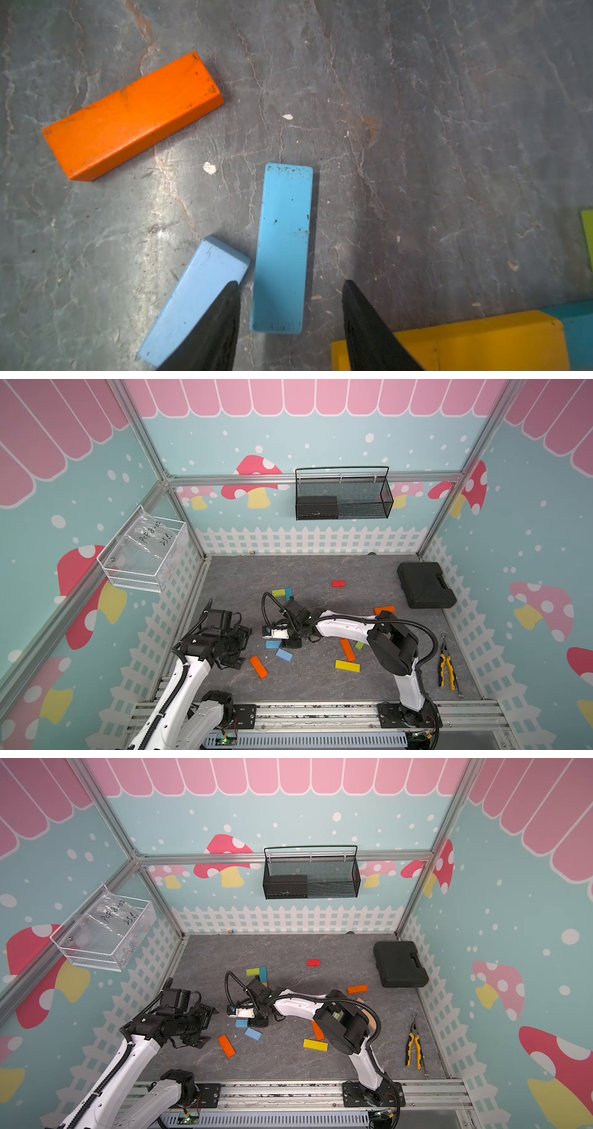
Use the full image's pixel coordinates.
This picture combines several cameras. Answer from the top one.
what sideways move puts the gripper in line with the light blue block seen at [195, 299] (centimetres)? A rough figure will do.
left by 5cm
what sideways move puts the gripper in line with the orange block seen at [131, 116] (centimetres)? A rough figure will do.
left by 9cm
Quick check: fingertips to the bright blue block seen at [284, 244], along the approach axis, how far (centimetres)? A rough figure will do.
about 3cm
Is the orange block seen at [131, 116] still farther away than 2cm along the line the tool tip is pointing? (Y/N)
Y
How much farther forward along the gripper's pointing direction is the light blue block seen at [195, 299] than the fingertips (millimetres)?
about 8mm
